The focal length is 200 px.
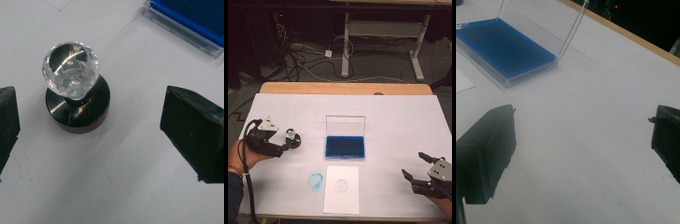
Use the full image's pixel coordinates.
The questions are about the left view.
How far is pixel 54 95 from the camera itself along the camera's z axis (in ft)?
0.521

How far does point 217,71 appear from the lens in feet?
0.662

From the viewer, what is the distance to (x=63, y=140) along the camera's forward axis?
17.2 cm

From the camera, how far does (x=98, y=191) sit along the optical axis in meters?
0.160

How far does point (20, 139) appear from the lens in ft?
0.557

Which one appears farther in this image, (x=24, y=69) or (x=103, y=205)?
(x=24, y=69)

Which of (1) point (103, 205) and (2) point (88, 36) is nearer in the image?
(1) point (103, 205)

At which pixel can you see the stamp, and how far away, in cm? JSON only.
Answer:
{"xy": [76, 88], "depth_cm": 12.2}

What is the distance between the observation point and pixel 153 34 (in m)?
0.214

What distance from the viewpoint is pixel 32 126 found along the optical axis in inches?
6.89

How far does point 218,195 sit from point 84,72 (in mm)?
136

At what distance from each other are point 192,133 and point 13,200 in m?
0.142

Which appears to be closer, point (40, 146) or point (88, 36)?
point (40, 146)

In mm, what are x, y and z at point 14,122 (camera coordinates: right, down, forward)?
(-48, 5, 94)

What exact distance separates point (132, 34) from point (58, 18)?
0.275ft

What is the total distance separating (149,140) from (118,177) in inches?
1.59

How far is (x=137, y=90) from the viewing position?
0.630 ft

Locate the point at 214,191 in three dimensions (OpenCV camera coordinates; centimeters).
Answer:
(7.6, 6.0, 16.6)
